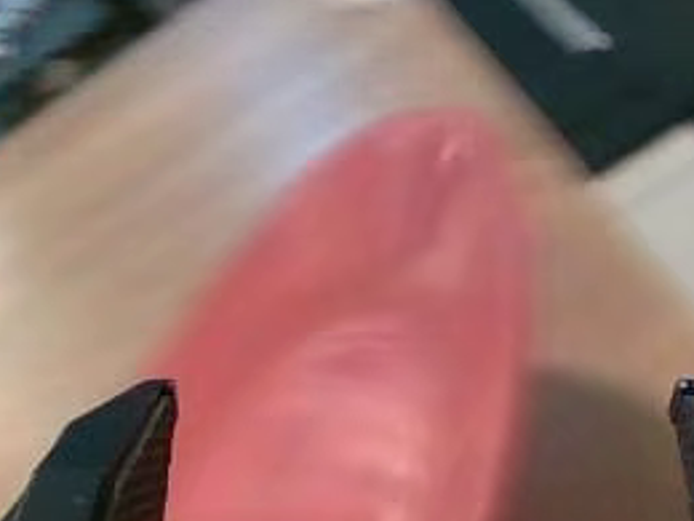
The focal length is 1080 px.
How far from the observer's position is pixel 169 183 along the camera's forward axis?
0.452 m

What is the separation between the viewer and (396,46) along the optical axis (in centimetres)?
42.3

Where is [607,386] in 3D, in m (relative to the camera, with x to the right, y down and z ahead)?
(0.053, 0.026, 0.223)

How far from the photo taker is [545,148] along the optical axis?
301 mm

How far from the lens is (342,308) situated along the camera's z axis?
248mm

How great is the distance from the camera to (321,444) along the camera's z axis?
0.749ft

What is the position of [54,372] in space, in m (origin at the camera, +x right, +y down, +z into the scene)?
(-0.105, 0.040, 0.382)

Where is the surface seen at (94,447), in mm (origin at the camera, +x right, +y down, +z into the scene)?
(-21, 15, 88)

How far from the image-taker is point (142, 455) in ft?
0.298

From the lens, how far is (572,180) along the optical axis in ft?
0.924

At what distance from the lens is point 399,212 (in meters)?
0.250

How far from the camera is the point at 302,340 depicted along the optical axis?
25.1 cm
